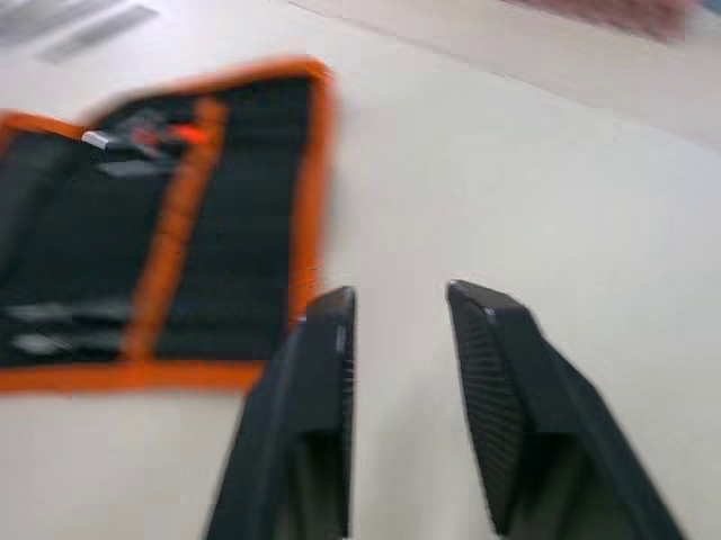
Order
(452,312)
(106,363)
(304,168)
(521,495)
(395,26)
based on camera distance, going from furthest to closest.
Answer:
(395,26) → (304,168) → (106,363) → (452,312) → (521,495)

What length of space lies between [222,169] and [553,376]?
0.639ft

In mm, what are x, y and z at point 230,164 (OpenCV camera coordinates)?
(-65, -51, 221)

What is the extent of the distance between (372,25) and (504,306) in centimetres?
29.2

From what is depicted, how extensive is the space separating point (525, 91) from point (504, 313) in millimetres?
209

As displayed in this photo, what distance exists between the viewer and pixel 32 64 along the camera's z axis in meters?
0.323

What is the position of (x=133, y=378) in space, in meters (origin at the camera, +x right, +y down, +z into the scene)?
(-0.079, 0.039, 0.153)

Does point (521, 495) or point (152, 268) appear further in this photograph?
point (152, 268)

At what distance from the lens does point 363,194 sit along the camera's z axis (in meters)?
0.192

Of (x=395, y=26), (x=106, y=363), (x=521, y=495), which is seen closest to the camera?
(x=521, y=495)

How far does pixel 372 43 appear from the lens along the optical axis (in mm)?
287

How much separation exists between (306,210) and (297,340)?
130 mm

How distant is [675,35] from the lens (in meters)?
0.268

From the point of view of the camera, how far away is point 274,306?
0.538 feet

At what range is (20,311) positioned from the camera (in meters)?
0.178

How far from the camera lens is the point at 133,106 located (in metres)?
0.267

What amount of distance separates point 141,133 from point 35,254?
0.089m

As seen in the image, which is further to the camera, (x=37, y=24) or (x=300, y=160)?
(x=37, y=24)

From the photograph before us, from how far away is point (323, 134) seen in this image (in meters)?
0.224

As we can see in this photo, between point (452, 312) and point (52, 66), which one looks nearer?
point (452, 312)

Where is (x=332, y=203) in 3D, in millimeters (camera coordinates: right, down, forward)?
(-12, -27, 190)

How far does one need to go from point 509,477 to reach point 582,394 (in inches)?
0.64

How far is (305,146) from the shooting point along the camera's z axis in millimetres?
222
